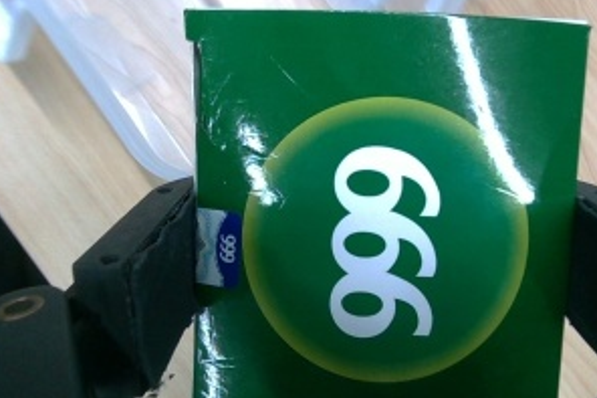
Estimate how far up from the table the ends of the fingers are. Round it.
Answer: 19 centimeters
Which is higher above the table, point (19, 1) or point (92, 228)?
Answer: point (19, 1)
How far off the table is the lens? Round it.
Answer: 30 centimeters
